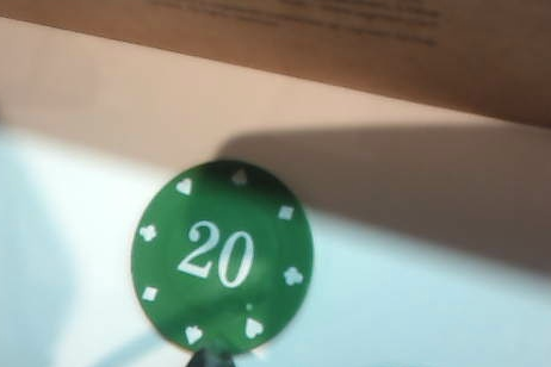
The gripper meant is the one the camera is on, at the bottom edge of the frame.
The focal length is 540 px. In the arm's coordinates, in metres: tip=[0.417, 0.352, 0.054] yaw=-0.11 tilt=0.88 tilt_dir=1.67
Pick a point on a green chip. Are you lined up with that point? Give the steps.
Green chip: pixel (223, 237)
Where the gripper would land if it went straight down: (231, 348)
Offset right in the image: about -0.002 m
Offset up in the image: about 0.021 m
Image right, in the arm's axes = (cos(yaw), sin(yaw)) = (cos(-0.11), sin(-0.11)) = (0.994, -0.110)
Image up, in the arm's axes = (-sin(yaw), cos(yaw)) = (0.110, 0.994)
Move = offset right * image right + offset up * image up = -0.002 * (0.994, -0.110) + 0.021 * (0.110, 0.994) = (0.000, 0.021) m
Goal = tip + move = (0.417, 0.352) + (0.000, 0.021) = (0.417, 0.373) m
Length of the move = sqrt(0.000^2 + 0.021^2) = 0.021 m
Lined up (within 0.02 m)? 0.021 >= 0.02, so no
